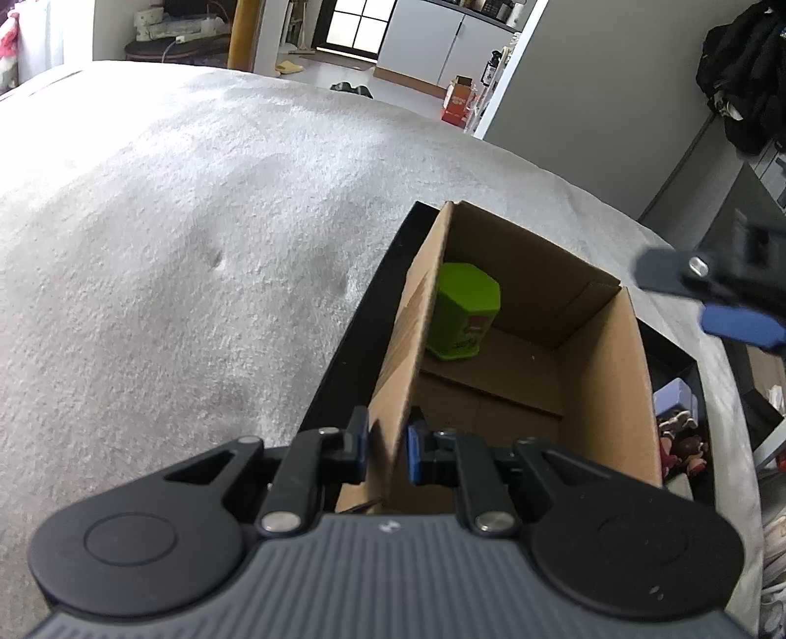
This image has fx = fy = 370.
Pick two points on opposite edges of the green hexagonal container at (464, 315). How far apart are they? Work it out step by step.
Real span ≈ 6.8 cm
Edges: (457, 360), (474, 265)
Span in pixels = √((474 - 457)² + (360 - 265)²) = 97 px
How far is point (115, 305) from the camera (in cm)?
22.2
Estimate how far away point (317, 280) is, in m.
0.29
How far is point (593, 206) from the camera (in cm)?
61.8
